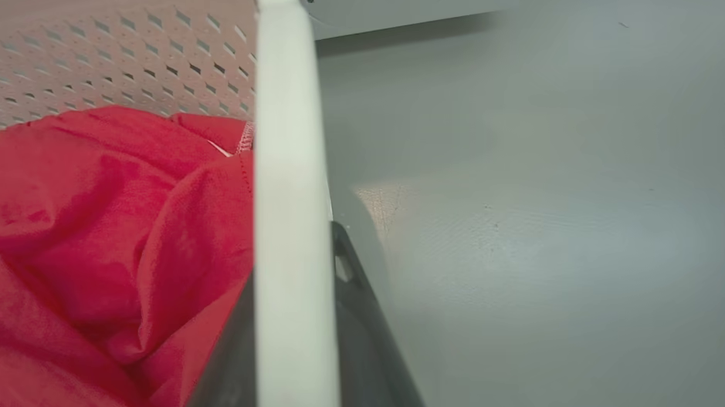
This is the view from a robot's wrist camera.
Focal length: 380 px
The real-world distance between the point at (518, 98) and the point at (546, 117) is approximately 18 millimetres.
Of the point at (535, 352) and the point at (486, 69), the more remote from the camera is the point at (486, 69).
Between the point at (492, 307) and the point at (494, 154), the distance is 82 millimetres.
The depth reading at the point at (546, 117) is 216 millimetres.
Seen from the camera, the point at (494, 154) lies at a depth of 218 millimetres.
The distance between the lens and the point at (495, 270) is 207 millimetres.
